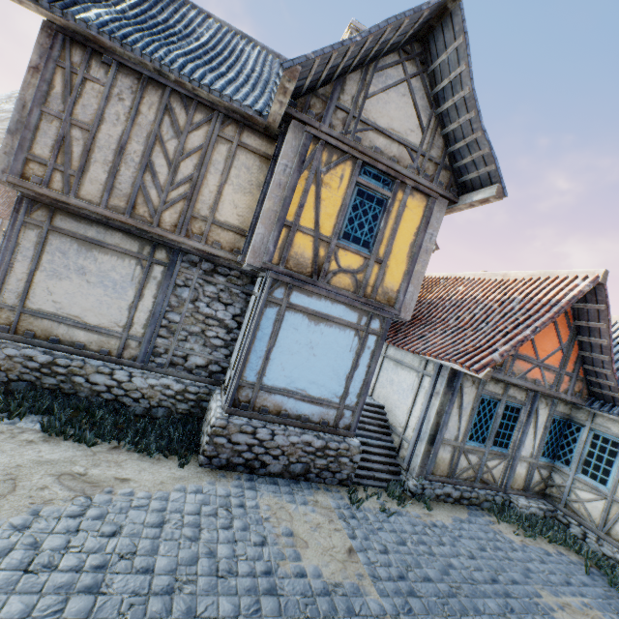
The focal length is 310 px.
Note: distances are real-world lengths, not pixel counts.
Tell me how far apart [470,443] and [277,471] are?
5.07 m

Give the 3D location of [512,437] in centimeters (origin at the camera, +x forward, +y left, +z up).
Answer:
(838, -548, -347)

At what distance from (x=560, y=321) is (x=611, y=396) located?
7.64 feet

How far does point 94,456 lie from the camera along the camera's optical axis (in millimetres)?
5238

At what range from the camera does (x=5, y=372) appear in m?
6.20

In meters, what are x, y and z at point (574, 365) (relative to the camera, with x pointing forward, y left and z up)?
(8.05, -6.88, -1.45)

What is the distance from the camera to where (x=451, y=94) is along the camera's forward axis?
654 cm

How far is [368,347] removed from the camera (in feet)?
23.1

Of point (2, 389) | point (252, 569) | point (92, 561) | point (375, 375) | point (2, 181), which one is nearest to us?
point (92, 561)

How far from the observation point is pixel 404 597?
14.6ft

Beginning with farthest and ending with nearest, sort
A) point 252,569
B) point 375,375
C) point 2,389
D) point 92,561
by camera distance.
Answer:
point 375,375, point 2,389, point 252,569, point 92,561

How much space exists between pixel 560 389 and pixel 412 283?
489 centimetres

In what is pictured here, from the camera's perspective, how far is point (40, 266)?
20.9 feet

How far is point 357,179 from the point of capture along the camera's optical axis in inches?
261

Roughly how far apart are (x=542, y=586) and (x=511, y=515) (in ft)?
7.43

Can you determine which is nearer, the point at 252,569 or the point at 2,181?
the point at 252,569

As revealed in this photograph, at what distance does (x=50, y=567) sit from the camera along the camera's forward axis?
333cm

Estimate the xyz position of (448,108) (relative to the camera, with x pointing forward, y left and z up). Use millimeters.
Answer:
(6727, -3016, 4362)

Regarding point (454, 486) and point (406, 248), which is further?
point (454, 486)

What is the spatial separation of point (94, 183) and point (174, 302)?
2.78 metres

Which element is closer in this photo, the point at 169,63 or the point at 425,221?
the point at 169,63

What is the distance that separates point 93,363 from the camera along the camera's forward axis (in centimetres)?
668

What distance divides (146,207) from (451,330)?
7.94m
